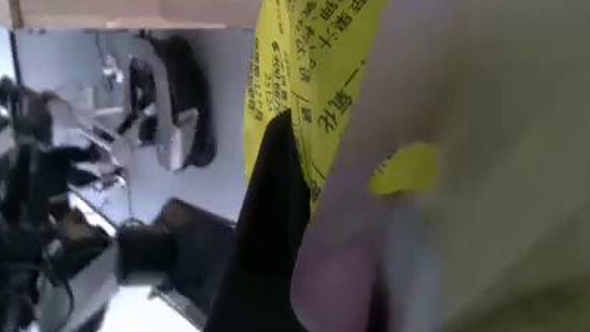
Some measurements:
**Pick the farther one: the spot at (110, 269) or the spot at (191, 143).**
spot at (191, 143)

**Compute the depth of the spot at (178, 105) in camera coordinates. (in m) A rough figure will do. Leave out the unit.**
2.1

**How much distance separates the camera from the spot at (194, 107) in m? A rough figure will do. Leave out the unit.**
2.1

**In terms of depth, which comes first from the camera: the spot at (117, 12) or the spot at (178, 91)?**
spot at (117, 12)

**how far away is the spot at (96, 307) from the camera in this shot
(in m) A rough figure will do. Leave out the unit.**
0.6

**Estimate, in the real 3D scene, the distance from the spot at (194, 107) to the spot at (96, 307). (in m) A rough figure will do. Leave out the unit.**
1.6

